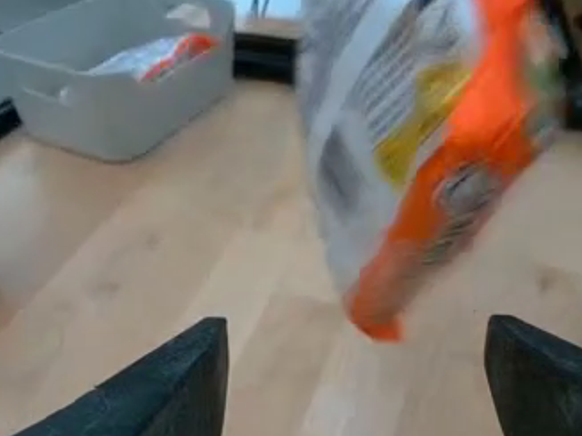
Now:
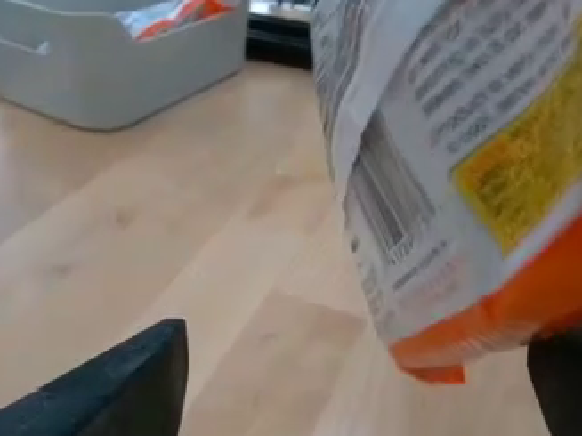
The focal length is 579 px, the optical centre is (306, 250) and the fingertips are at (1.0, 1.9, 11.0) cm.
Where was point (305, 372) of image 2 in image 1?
[304, 353]
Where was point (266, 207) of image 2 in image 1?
[266, 218]
